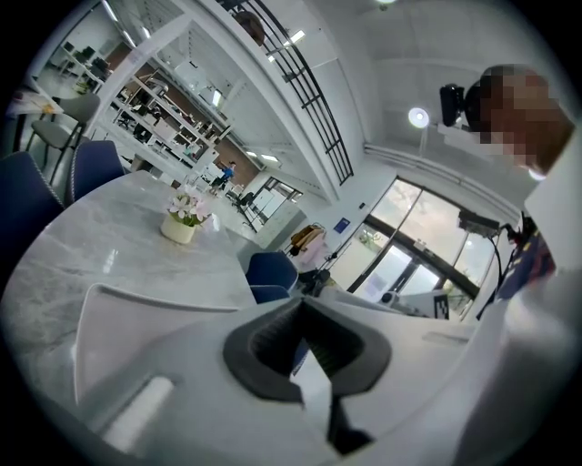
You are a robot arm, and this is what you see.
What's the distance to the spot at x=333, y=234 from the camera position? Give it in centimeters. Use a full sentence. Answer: The depth of the spot at x=333, y=234 is 377.1 centimeters.
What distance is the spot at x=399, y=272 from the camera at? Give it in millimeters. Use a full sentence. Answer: In camera coordinates, the spot at x=399, y=272 has a depth of 2901 millimeters.
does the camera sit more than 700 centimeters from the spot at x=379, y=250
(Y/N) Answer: N
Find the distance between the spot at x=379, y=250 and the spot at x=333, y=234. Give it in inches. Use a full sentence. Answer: A straight line from the spot at x=379, y=250 to the spot at x=333, y=234 would be 51.9 inches long.
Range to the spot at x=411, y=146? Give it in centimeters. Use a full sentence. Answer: The camera is separated from the spot at x=411, y=146 by 319.5 centimeters.
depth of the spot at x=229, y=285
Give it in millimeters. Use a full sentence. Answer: The camera is separated from the spot at x=229, y=285 by 478 millimeters.
